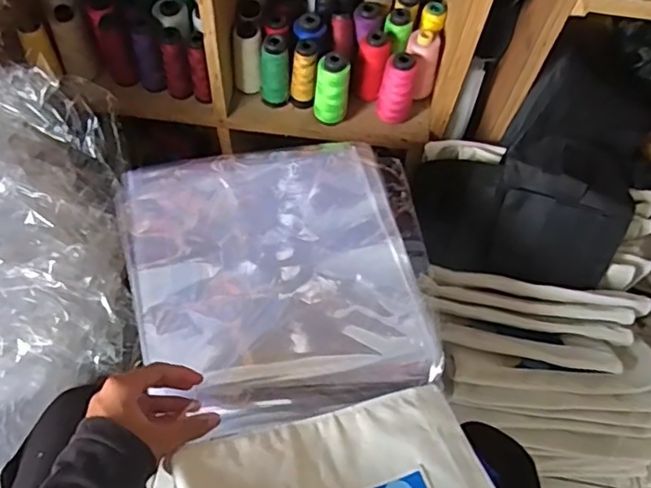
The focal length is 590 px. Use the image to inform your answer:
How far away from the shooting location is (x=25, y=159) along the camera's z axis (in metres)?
0.698

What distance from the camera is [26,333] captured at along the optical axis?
0.647m

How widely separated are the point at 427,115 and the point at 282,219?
38.3 centimetres

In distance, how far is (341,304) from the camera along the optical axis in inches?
24.46

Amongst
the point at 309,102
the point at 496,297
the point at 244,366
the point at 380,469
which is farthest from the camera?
the point at 309,102

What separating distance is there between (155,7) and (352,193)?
0.445 m

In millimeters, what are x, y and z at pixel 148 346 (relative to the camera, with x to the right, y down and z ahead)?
(-175, 101, 572)

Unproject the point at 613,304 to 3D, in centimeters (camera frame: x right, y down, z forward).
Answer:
(37.6, 7.9, 78.0)

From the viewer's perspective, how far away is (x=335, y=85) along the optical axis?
84.6cm

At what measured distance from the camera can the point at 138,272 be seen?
1.981ft

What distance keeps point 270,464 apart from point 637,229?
25.85 inches

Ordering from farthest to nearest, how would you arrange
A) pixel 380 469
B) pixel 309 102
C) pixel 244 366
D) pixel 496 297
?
pixel 309 102
pixel 496 297
pixel 244 366
pixel 380 469

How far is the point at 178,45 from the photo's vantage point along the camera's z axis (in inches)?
33.21

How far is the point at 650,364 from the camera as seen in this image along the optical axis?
31.18 inches

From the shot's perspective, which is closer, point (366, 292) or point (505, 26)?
point (366, 292)

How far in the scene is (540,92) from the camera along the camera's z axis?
82.6 centimetres

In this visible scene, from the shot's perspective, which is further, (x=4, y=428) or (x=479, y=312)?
(x=479, y=312)

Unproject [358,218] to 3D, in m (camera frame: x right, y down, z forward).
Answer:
(0.037, -0.028, 0.662)

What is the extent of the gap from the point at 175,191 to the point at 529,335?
1.665 ft

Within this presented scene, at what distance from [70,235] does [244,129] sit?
336 millimetres

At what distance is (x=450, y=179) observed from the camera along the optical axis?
820 mm

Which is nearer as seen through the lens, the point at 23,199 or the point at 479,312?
the point at 23,199

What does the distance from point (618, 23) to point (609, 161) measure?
0.338 m
